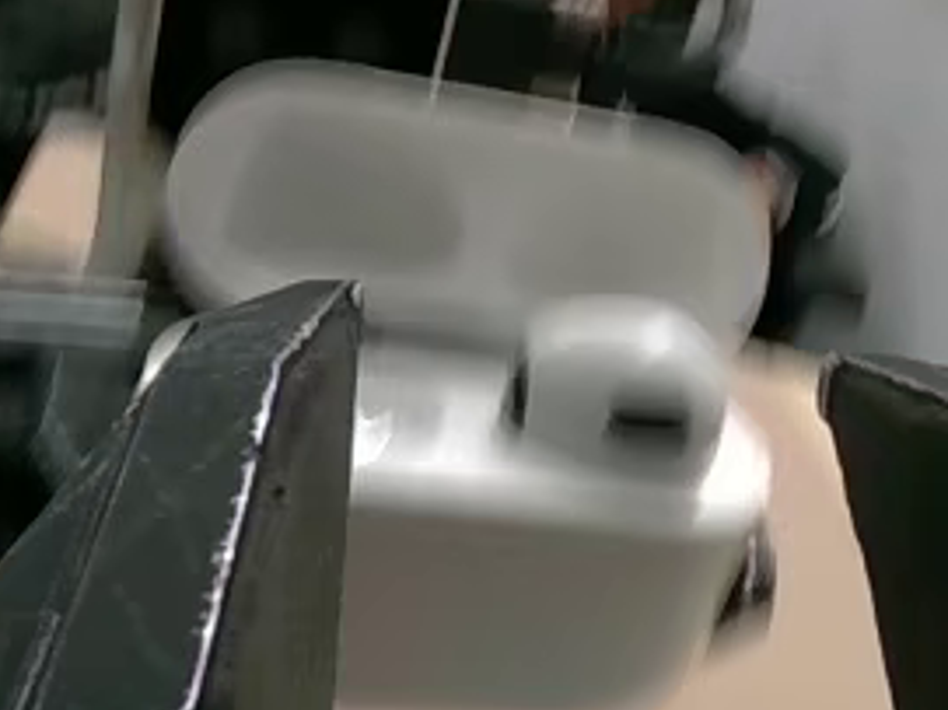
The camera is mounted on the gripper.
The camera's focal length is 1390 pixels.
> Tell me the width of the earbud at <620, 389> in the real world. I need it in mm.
20 mm
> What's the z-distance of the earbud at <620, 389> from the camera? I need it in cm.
12.7 cm
